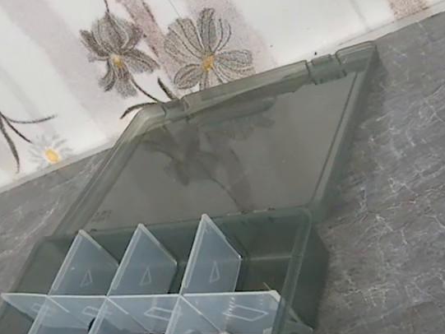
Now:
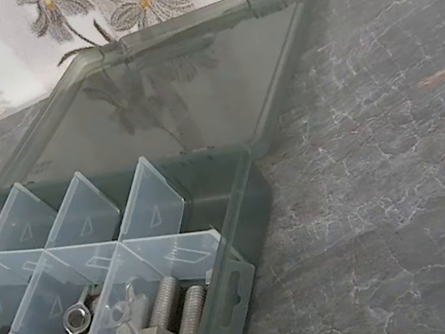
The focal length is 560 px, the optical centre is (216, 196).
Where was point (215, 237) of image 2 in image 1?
[274, 297]
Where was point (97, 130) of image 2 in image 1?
[153, 181]
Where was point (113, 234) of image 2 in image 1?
[172, 287]
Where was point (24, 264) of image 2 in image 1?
[85, 309]
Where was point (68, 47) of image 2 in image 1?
[132, 101]
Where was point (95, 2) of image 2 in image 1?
[160, 62]
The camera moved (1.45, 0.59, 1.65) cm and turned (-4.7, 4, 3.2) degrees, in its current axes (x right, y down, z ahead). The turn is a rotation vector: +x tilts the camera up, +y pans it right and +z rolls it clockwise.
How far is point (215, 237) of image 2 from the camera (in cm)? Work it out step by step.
In image 1: (274, 297)
Lens distortion: small, but non-square pixels can throw off triangulation
Depth: about 31.9 cm
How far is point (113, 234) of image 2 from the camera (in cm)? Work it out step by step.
In image 1: (172, 287)
Lens distortion: small, but non-square pixels can throw off triangulation
Depth: about 44.9 cm
